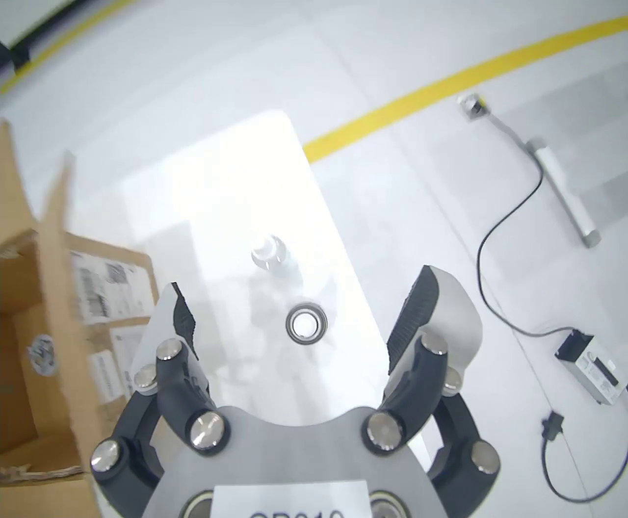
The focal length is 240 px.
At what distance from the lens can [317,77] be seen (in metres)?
1.05

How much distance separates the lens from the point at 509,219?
0.84 m

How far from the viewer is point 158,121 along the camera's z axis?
1.12 meters

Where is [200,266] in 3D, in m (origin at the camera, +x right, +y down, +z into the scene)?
(-0.155, 0.012, 0.350)

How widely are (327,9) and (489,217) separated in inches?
50.49

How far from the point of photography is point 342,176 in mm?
921

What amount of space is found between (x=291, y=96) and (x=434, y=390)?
125.1 cm

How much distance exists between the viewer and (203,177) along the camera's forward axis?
37.0 cm

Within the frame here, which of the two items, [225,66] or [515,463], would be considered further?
[225,66]

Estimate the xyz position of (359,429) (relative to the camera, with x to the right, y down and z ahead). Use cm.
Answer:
(1.3, 4.2, 5.8)

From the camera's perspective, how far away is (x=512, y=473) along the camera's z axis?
2.330ft

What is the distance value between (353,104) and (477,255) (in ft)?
2.61

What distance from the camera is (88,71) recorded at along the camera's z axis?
48.78 inches

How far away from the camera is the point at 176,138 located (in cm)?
109.3

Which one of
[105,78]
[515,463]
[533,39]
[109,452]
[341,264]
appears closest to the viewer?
[109,452]

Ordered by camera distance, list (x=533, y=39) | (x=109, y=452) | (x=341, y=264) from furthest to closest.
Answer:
1. (x=533, y=39)
2. (x=341, y=264)
3. (x=109, y=452)

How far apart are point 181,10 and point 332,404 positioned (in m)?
2.00

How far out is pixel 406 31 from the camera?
104.1 cm

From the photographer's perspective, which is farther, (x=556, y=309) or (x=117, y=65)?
(x=117, y=65)

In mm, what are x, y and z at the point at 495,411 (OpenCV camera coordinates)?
(635, 504, 748)

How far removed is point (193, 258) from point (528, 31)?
1789 millimetres

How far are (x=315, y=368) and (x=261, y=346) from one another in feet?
0.26

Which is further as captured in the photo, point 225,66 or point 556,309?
point 225,66
